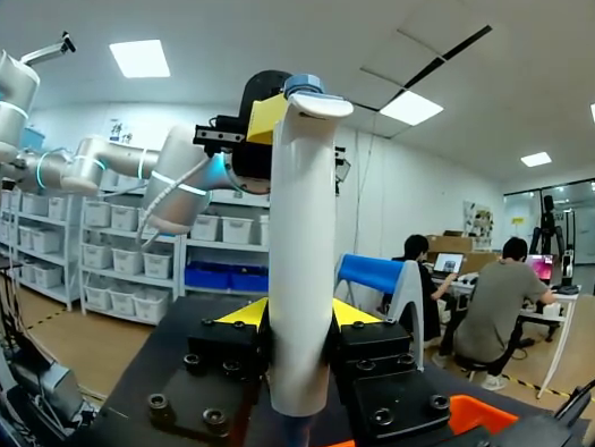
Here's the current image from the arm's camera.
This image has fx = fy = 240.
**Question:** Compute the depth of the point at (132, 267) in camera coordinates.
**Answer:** 187.9 centimetres from the camera.

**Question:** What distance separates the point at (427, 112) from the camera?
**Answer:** 236.3 centimetres.

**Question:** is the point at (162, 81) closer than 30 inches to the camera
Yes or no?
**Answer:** No.

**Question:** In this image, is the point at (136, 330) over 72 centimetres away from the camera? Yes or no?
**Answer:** Yes.

